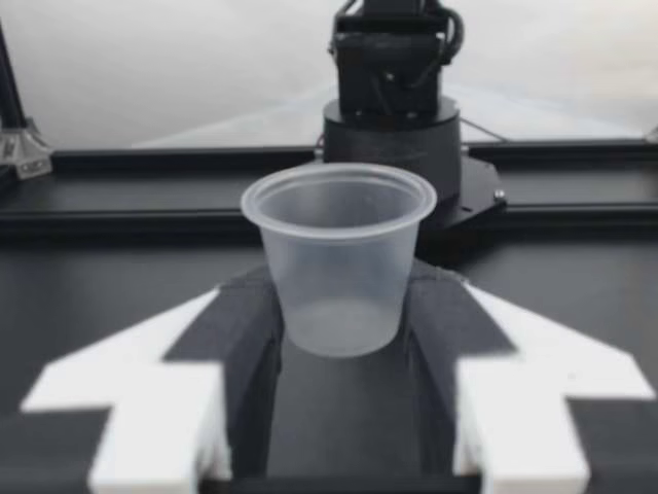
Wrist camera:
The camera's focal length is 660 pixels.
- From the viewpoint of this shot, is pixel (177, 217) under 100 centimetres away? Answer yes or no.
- yes
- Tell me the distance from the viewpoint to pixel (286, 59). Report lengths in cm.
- about 86.8 centimetres
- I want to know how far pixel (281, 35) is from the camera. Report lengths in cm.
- about 85.2 centimetres
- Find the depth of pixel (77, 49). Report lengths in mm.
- about 813 millimetres
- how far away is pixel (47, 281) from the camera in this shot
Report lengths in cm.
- about 52.3 centimetres
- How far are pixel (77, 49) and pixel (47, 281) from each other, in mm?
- about 409 millimetres
